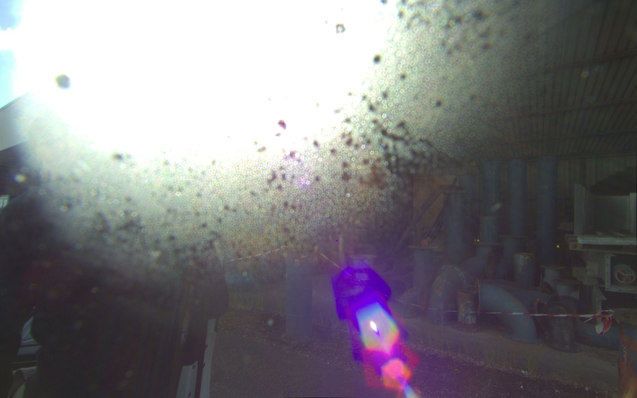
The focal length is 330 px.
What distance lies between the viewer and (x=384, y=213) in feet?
51.8

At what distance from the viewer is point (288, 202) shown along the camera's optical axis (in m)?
16.5

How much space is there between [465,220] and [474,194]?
3.33ft

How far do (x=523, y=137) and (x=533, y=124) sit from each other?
1.50m

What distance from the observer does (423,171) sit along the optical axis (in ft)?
59.3

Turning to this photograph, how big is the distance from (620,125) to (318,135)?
35.4 ft

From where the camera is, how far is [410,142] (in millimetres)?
14346

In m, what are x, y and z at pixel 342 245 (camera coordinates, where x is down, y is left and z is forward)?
(1.02, -0.63, 8.55)

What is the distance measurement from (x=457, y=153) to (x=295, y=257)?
11209mm

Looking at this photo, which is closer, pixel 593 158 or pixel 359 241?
pixel 359 241

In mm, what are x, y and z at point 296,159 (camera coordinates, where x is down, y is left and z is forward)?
(-2538, 1328, 18837)

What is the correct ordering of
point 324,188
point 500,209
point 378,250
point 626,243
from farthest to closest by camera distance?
point 324,188
point 378,250
point 500,209
point 626,243

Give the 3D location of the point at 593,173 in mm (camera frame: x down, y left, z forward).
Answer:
(-1307, -11821, 14008)

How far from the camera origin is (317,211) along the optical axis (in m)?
18.0

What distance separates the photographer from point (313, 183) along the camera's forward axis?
73.0ft

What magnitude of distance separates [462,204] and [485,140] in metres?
8.97

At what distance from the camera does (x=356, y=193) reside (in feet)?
66.8

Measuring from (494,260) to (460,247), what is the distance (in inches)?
25.3

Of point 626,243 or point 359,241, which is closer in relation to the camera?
point 626,243

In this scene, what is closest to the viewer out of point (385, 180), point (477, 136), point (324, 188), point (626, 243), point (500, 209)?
point (626, 243)

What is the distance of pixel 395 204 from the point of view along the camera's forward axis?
1892cm

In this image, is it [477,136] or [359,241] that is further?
[477,136]

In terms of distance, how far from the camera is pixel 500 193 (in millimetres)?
6554
